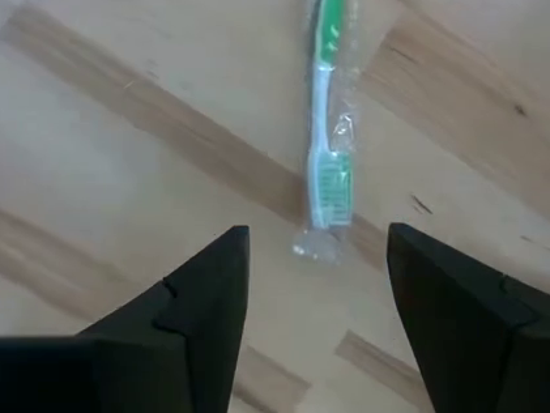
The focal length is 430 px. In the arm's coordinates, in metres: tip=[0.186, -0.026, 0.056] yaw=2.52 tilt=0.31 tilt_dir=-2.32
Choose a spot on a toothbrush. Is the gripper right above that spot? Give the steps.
Toothbrush: pixel (328, 164)
Where the gripper would land: (306, 214)
Gap right in the image ~ 0.008 m
Gap up in the image ~ 0.019 m
Image right, in the arm's axes = (cos(yaw), sin(yaw)) = (cos(2.52), sin(2.52)) = (-0.813, 0.582)
Image up, in the arm's axes = (-sin(yaw), cos(yaw)) = (-0.582, -0.813)
Move = gap right * image right + gap up * image up = 0.008 * (-0.813, 0.582) + 0.019 * (-0.582, -0.813) = (-0.018, -0.011) m
Target = tip + move = (0.186, -0.026) + (-0.018, -0.011) = (0.168, -0.037) m
Length of the move = sqrt((-0.018)**2 + (-0.011)**2) = 0.021 m
Lined up (within 0.02 m)? 0.021 >= 0.02, so no
